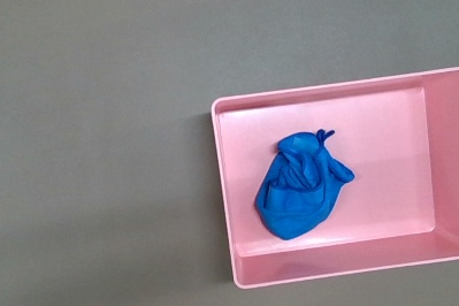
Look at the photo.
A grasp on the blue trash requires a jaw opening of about 106 mm.
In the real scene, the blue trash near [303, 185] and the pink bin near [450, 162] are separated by 199 mm, point to point.
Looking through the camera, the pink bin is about 596 mm away.
